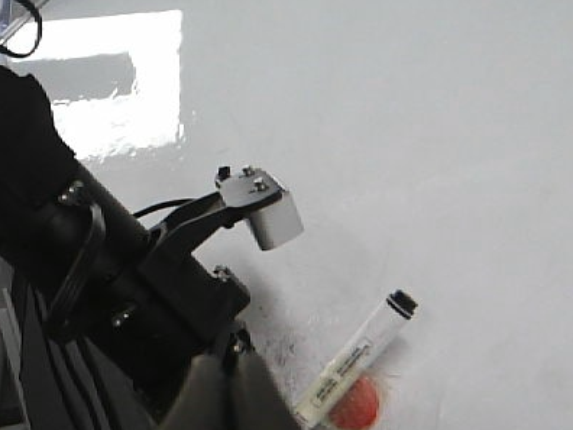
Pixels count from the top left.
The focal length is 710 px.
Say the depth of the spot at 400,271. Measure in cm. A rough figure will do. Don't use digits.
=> Forty-one centimetres.
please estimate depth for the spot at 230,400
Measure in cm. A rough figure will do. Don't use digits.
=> Nine centimetres.
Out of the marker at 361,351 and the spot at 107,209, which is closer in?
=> The spot at 107,209.
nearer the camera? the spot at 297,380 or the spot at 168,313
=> The spot at 168,313.
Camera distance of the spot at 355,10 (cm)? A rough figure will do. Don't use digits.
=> Fifty-two centimetres.
